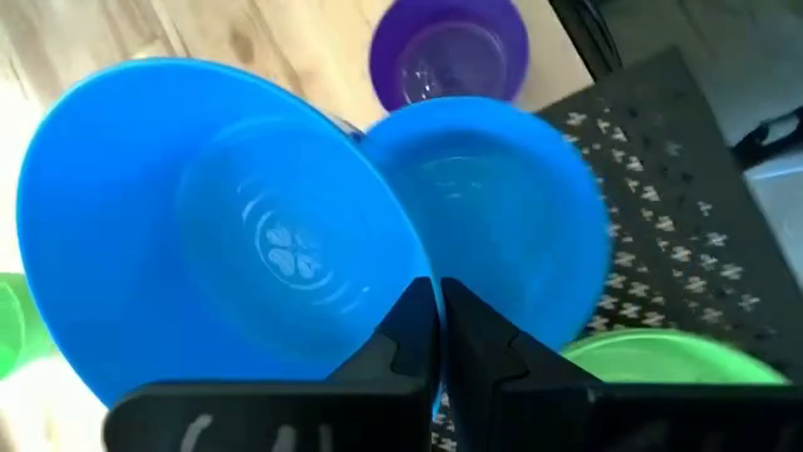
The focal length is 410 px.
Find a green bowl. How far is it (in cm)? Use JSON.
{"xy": [653, 358], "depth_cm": 19.2}
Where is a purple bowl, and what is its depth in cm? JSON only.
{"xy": [448, 53], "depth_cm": 34.9}
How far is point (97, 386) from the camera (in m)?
0.12
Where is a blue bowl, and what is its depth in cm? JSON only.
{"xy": [215, 239], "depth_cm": 14.9}
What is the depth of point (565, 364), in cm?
6.3
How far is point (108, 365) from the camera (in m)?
0.13
